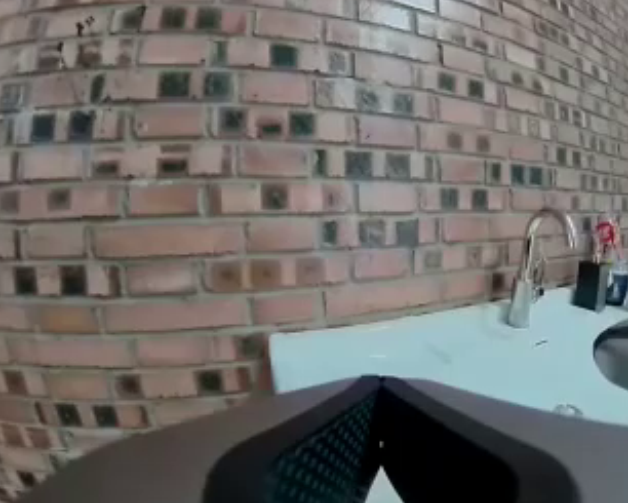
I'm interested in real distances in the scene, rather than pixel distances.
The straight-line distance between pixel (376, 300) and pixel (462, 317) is 19.5cm.
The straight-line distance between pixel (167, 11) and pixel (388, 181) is 48.9cm.
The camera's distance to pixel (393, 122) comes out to 52.1cm.
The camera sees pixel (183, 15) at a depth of 42.9cm.
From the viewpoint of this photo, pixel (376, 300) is 56.1cm away.
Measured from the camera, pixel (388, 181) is 53.4cm away.
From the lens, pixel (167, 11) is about 42.3cm away.
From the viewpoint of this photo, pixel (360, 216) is 53.3cm away.
